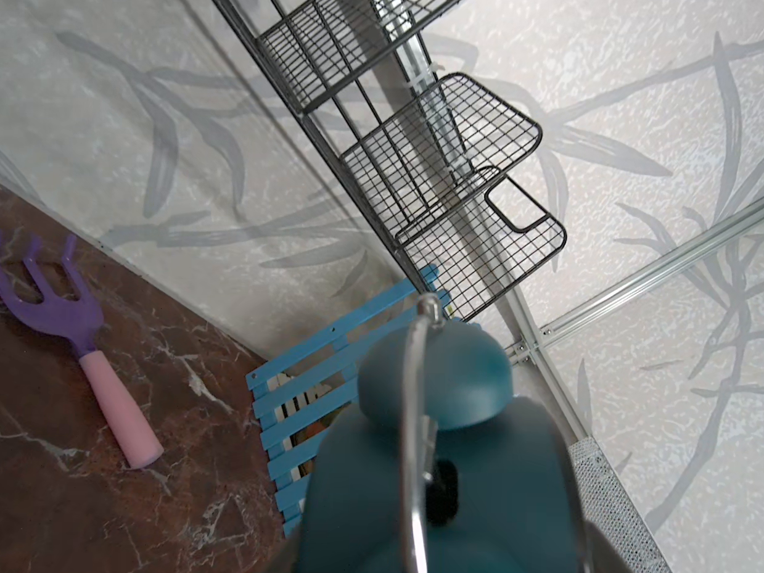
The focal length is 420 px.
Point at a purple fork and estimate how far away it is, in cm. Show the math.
Location: (71, 319)
Edge pixels: (28, 249), (145, 465)
Span in the image = sqrt((145 - 28)^2 + (465 - 249)^2) = 246 px
True span ≈ 20.9 cm
Depth = focal length * true span / span in the image = 420 * 20.9 / 246 = 35.7 cm
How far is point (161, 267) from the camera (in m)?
0.517
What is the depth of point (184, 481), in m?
0.403
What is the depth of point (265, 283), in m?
0.591
